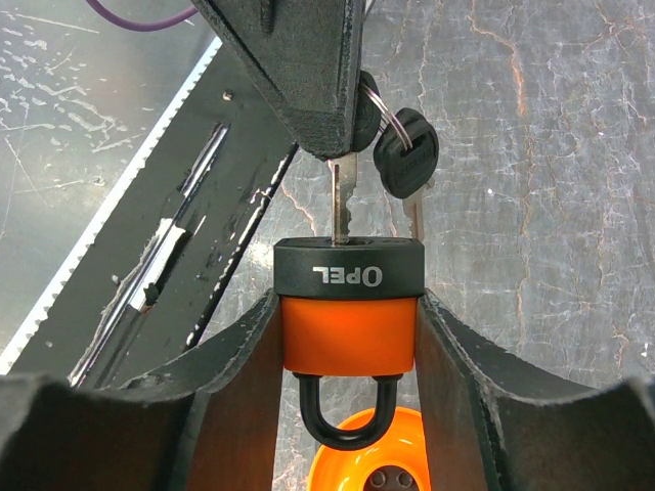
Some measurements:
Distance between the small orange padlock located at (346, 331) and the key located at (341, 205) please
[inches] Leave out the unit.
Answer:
1.5
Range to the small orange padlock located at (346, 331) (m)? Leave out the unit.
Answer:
0.131
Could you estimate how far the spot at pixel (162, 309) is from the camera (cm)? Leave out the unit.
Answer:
33.4
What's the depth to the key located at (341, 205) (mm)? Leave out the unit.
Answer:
133
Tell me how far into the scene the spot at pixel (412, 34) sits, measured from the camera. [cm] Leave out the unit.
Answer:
40.9
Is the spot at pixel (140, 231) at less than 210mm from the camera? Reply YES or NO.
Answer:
NO
